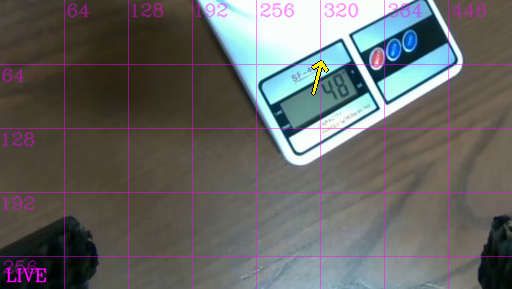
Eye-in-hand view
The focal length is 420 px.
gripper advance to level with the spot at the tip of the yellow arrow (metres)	0.194
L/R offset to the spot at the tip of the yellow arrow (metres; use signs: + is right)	0.019
